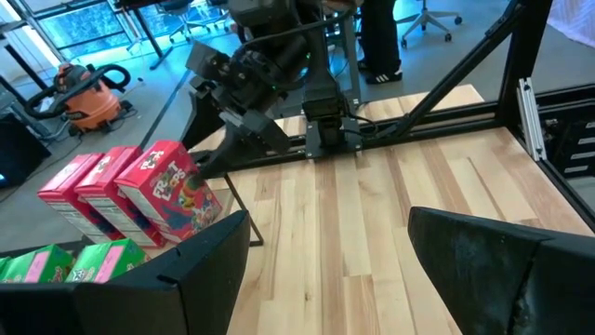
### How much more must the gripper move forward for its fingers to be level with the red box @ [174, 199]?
about 223mm

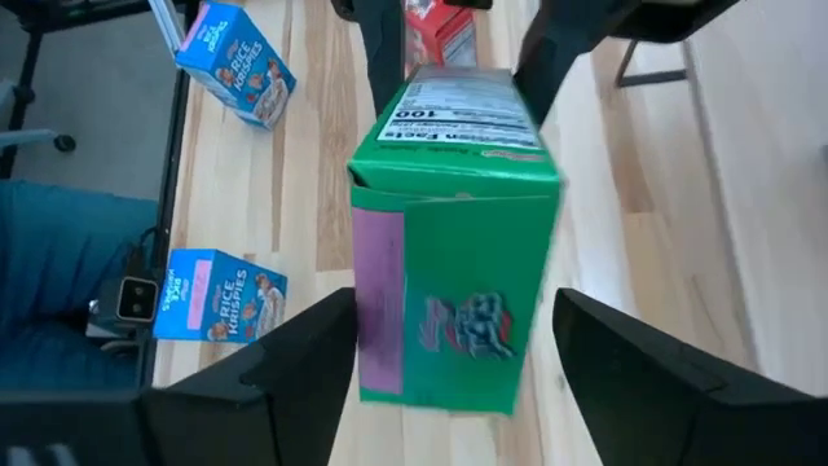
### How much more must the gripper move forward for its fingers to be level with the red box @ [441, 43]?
about 303mm

